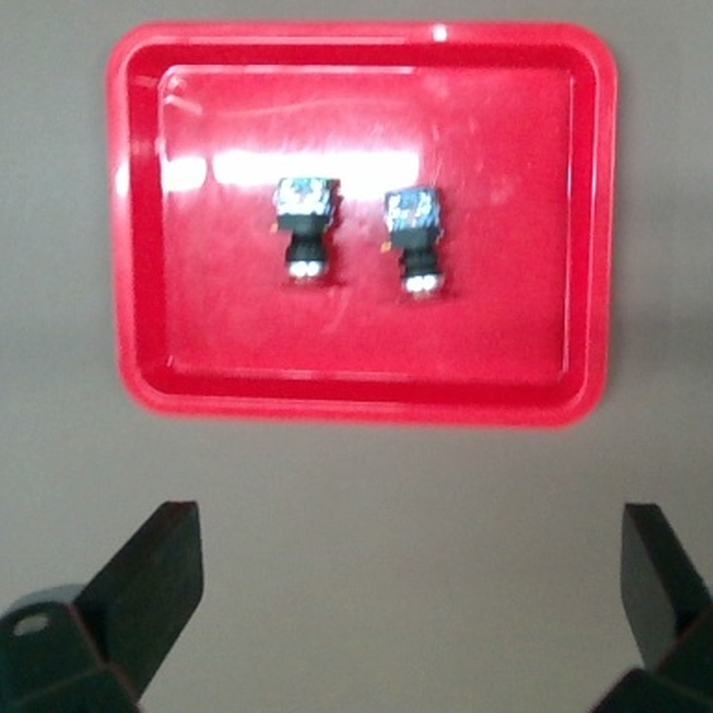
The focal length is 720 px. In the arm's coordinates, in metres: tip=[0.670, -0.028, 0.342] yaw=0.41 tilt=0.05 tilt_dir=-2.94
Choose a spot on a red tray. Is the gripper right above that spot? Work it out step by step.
Red tray: pixel (495, 115)
Spot straight below the gripper: (467, 326)
Gap right in the picture: about 0.023 m
Gap up in the picture: about 0.145 m
Picture right, in the arm's axes = (cos(yaw), sin(yaw)) = (cos(0.41), sin(0.41)) = (0.917, 0.399)
Picture up, in the arm's axes = (-sin(yaw), cos(yaw)) = (-0.399, 0.917)
Move = gap right * picture right + gap up * picture up = 0.023 * (0.917, 0.399) + 0.145 * (-0.399, 0.917) = (-0.037, 0.142) m
Goal = tip + move = (0.670, -0.028) + (-0.037, 0.142) = (0.633, 0.114) m
Length of the move = sqrt((-0.037)^2 + 0.142^2) = 0.147 m
Lined up (within 0.02 m)? 0.147 >= 0.02, so no
